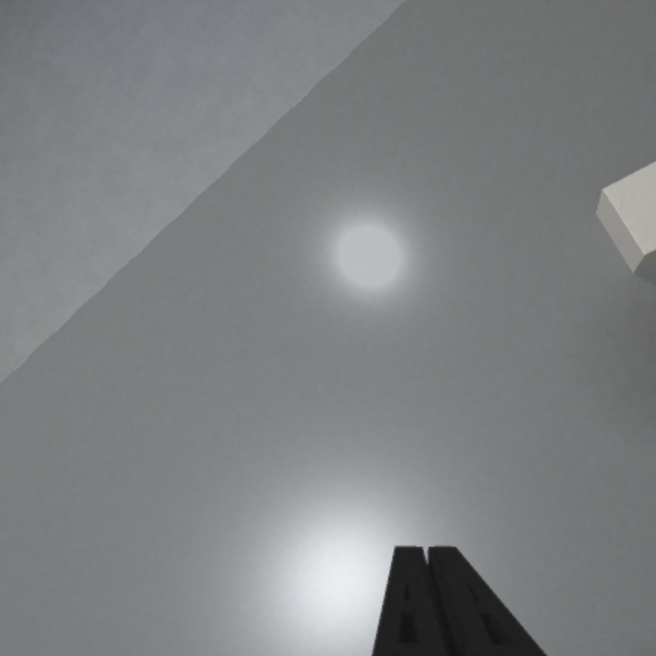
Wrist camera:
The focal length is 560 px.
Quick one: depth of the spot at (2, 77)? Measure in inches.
That's 54.9 inches.
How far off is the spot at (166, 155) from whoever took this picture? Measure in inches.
That's 46.2 inches.
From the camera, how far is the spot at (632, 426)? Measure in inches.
The spot at (632, 426) sits about 8.1 inches away.
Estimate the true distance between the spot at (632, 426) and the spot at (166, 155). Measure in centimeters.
They're about 113.8 centimeters apart.
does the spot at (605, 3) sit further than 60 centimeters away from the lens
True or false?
False
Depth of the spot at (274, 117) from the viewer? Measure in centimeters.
Close to 109.0 centimeters.
